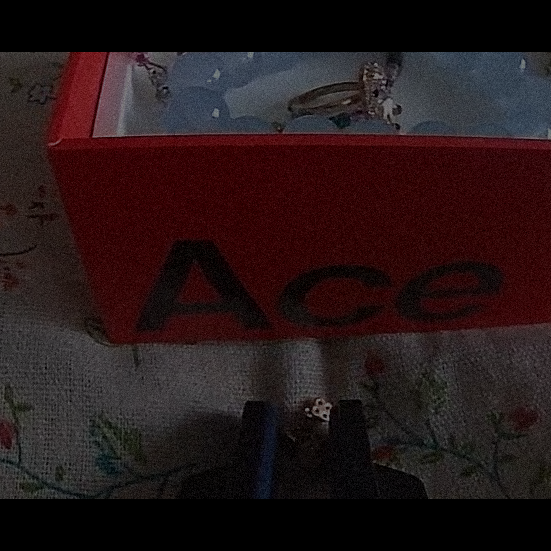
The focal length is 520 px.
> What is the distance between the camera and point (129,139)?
8.2 cm
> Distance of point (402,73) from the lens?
12.8 cm
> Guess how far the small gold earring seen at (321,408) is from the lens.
12.0 cm
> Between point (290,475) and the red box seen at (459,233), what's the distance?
5.5 cm
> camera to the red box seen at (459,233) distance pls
10.3 cm
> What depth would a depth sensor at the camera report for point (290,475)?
11.4 cm
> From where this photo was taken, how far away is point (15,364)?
11.7 cm
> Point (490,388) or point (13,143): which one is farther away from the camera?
point (13,143)
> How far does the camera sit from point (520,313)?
12.7 cm
